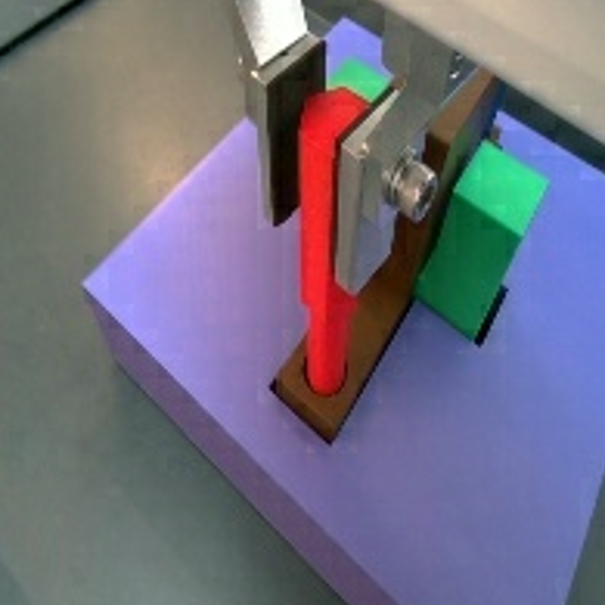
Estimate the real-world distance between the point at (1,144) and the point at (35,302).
approximately 11.9 centimetres

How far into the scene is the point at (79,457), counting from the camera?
approximately 25.1 centimetres

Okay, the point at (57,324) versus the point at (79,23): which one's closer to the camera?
the point at (57,324)

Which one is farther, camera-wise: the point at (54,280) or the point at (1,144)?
the point at (1,144)

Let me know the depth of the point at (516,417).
approximately 21.4 centimetres

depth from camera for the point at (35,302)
approximately 29.2 centimetres

